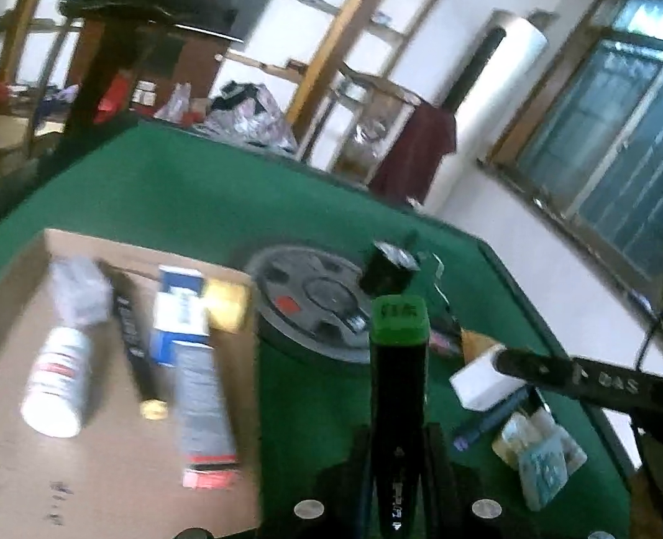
Q: Quick check: how far is the green table at (191,186) from the green cap at (399,320), in cm?
A: about 47 centimetres
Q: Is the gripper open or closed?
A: Closed around a black object
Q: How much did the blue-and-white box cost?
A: I can't tell its price from the photo.
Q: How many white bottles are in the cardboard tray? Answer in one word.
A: One
Q: I'd like the distance from the camera to the black tube at (132,335). Use cm.
A: about 24 centimetres
